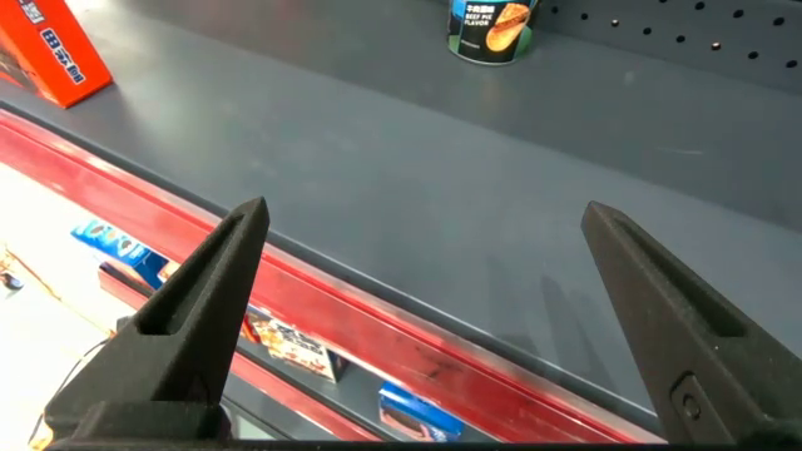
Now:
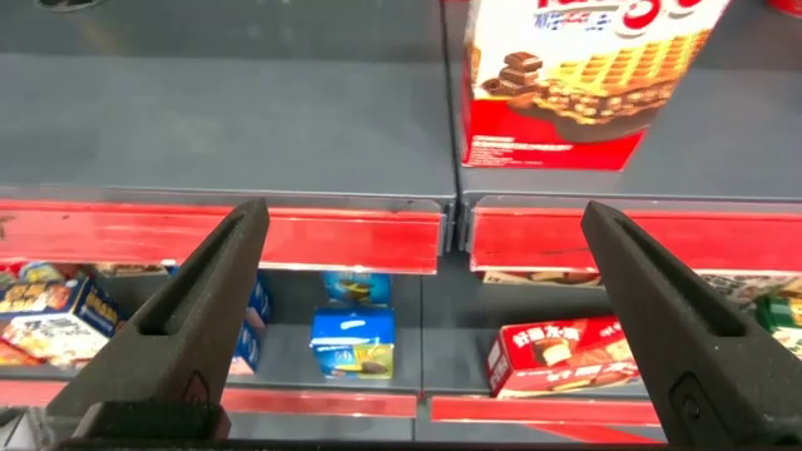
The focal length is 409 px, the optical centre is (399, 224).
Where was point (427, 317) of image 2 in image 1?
out of view
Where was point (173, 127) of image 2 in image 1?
hidden
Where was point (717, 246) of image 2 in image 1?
out of view
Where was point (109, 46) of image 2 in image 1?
[592, 164]
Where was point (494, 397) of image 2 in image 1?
out of view
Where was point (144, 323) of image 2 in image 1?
on the gripper
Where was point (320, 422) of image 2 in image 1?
out of view
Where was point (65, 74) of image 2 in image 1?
[556, 193]
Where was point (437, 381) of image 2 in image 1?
out of view
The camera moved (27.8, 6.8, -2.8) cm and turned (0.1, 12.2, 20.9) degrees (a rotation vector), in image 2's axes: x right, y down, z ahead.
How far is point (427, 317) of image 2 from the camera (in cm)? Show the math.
Same point in image 1: out of view, so can't triangulate
Depth by eye ≈ 60.9 cm
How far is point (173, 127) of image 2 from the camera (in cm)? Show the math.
Same point in image 1: hidden, so can't triangulate
Depth by eye ≈ 26.4 cm
